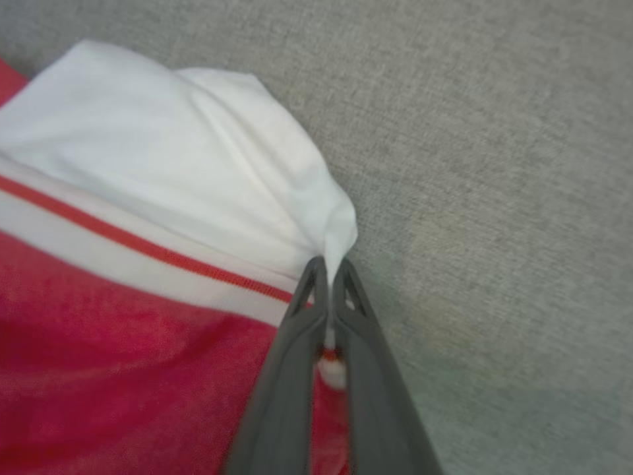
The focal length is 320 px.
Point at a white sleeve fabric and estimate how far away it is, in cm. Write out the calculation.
Location: (172, 171)
Edge pixels: (147, 219), (212, 69)
Size in the image = sqrt((212 - 147)^2 + (219 - 69)^2) = 163 px
Physical size ≈ 5.4 cm
Depth = focal length * physical size / size in the image = 320 * 5.4 / 163 = 10.6 cm
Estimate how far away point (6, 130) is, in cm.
10.8
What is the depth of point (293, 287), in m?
0.103
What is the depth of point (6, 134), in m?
0.108
